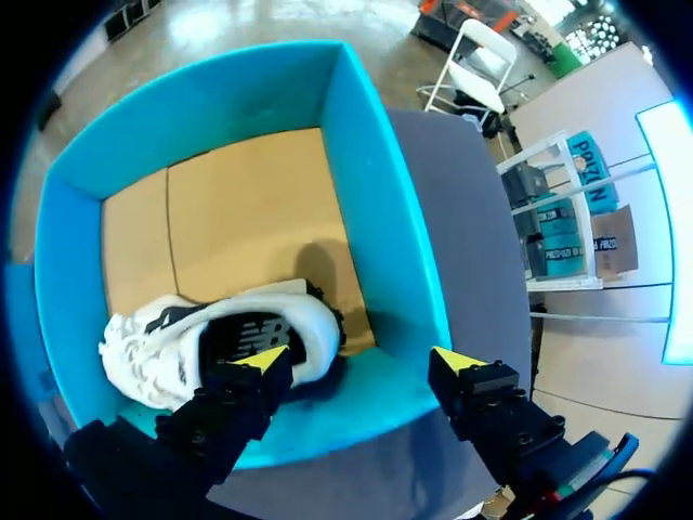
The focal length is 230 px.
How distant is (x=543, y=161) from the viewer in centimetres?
105.4

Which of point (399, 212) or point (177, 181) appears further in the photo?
point (177, 181)

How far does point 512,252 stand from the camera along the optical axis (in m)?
0.343

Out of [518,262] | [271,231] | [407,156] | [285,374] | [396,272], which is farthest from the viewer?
[518,262]

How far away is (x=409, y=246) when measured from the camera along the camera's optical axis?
13.7cm

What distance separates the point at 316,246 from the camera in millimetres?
244

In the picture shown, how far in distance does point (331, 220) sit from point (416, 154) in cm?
16.5

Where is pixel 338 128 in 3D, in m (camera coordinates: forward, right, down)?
(0.192, -0.023, -0.134)

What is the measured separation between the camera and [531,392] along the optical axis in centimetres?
129.1

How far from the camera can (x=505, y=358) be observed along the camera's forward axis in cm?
32.5

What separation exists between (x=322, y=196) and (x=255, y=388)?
0.218m

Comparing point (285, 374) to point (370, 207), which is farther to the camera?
point (370, 207)

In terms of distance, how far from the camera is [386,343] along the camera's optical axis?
0.741 ft

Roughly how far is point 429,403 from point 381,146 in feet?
0.557

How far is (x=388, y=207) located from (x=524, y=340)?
401mm

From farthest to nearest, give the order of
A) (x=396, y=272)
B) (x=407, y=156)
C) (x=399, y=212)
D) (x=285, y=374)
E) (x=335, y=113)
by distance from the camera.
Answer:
(x=407, y=156), (x=335, y=113), (x=396, y=272), (x=399, y=212), (x=285, y=374)

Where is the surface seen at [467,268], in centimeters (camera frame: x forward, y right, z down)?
(30.7, 15.3, 0.2)

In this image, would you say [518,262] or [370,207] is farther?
[518,262]

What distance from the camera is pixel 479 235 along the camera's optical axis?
1.045 ft

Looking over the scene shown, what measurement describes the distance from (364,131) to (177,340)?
197 millimetres

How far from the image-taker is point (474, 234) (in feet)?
1.037

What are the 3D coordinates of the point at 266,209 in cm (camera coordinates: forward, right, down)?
(23.0, -10.4, -6.2)

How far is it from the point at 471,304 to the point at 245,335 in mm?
294
